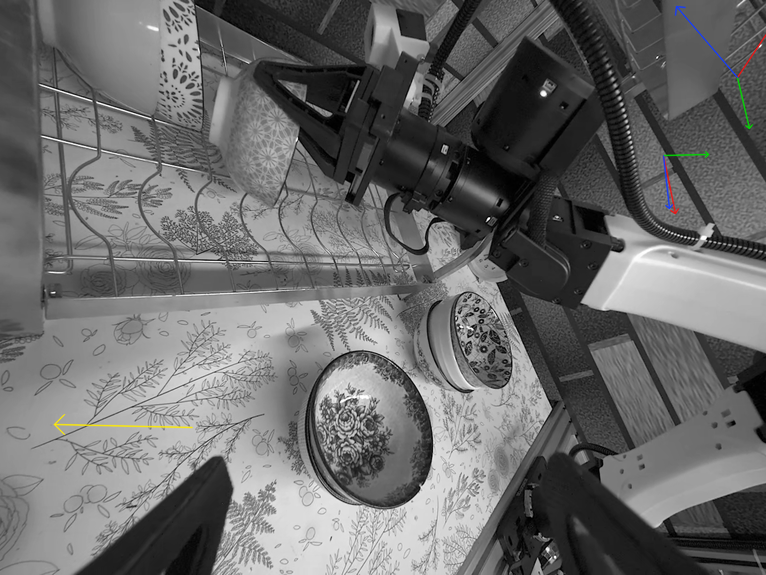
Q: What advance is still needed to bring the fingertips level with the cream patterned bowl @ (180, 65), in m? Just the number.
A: 0.21
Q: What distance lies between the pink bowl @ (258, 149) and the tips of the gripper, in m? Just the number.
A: 0.22
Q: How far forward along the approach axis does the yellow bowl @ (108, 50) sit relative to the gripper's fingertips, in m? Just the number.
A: 0.19
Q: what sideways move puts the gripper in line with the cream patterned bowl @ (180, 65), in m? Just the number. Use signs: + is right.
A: -0.14
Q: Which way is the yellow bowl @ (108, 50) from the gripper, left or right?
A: left
